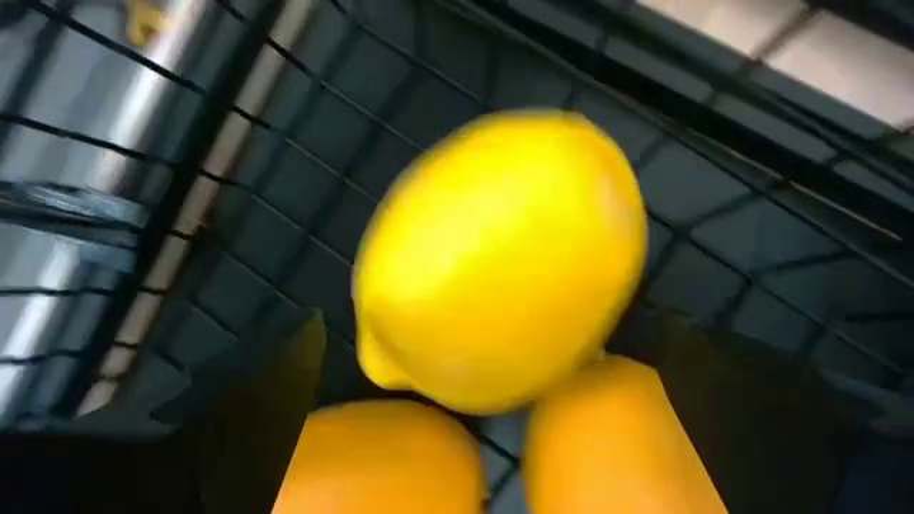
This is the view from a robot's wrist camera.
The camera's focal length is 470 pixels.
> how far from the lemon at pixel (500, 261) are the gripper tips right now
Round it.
2 centimetres
